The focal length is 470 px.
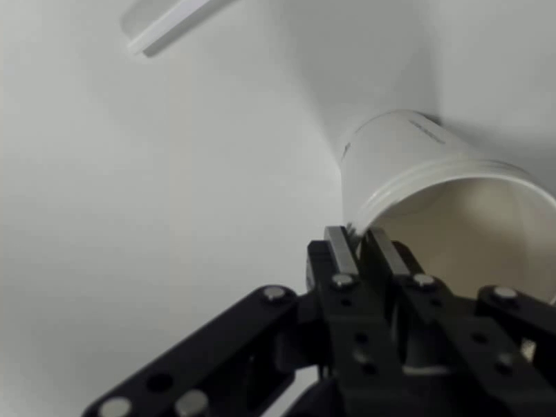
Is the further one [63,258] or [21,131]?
[63,258]

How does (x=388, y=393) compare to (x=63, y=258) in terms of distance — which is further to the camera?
(x=63, y=258)

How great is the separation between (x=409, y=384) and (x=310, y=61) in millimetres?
177

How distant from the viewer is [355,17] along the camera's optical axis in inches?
8.55

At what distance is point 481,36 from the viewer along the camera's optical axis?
22.3 cm

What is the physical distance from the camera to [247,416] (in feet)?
0.35

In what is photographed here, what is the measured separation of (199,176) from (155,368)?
17.1 centimetres

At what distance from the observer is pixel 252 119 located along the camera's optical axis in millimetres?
240

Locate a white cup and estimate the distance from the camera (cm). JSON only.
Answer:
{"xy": [400, 140], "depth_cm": 20.2}

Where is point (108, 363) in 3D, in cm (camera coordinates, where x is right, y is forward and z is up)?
(-11.7, 32.2, -10.6)

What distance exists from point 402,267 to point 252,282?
165 millimetres

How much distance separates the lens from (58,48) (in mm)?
220

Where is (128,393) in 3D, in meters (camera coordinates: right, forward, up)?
(-0.027, 0.085, -0.033)

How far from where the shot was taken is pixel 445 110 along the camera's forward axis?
0.789ft

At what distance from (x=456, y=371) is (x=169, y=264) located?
21.5 cm

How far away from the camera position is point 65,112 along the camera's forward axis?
236 mm

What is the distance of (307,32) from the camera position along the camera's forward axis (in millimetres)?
220

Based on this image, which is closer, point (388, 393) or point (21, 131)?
point (388, 393)
